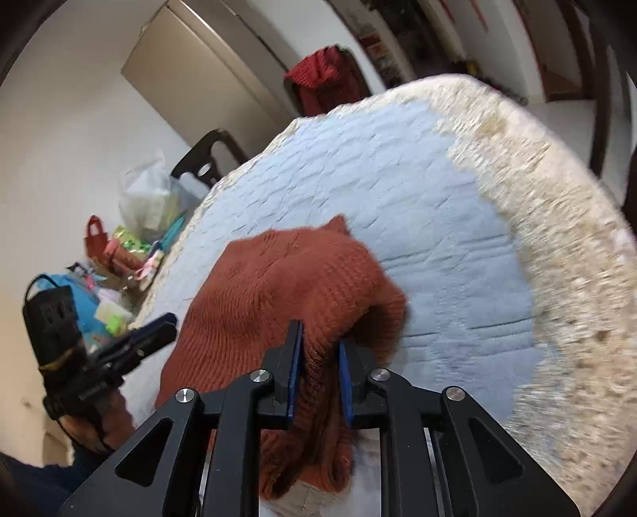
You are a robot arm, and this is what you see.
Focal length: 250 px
Prompt: Looking at this photo, what's the depth of point 144,311, in cm?
Response: 47.5 cm

Prompt: How far does the blue quilted table cover near 418,199 lie from the point of view of this shot, in cm?
Response: 18.6 cm

Prompt: Report the depth value at the rust-red knit sweater near 287,294. (in cm)
Response: 13.5 cm

Prompt: Between point 309,348 and point 172,332, how much farther out is the latter, in cm?
Response: 7.1 cm

Prompt: Do you think point 120,261 or point 378,346 is closer to the camera?
Response: point 378,346

Prompt: distance camera point 496,337
(in cm)
Response: 9.8 cm

